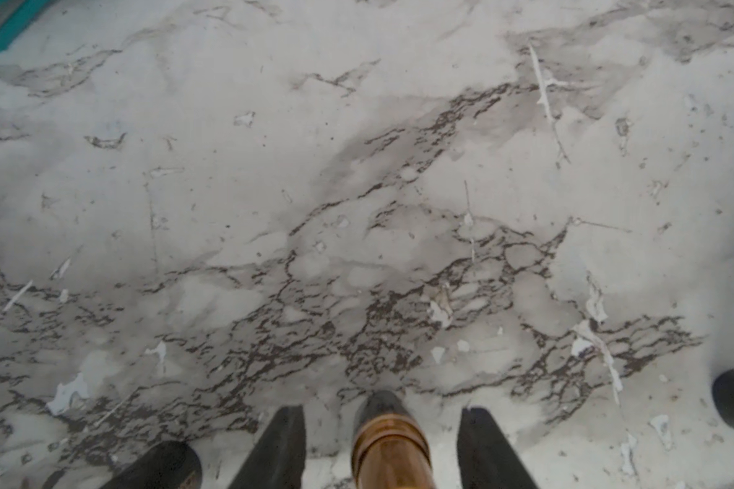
The side-to-side move that centers the gripper on the gold lipstick seen at (392,473) is 3 millimeters to the right.
The z-distance from the camera to the gold lipstick seen at (392,473) is 81 millimeters.
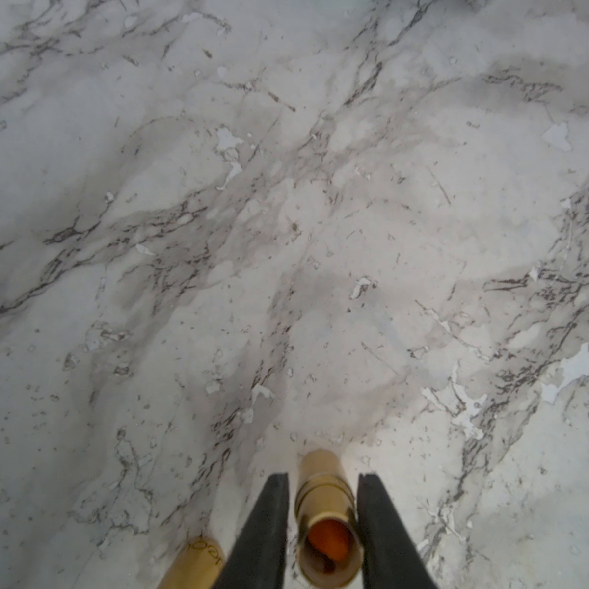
The z-distance from the camera to the gold lipstick seen at (327,515) is 79 millimeters.
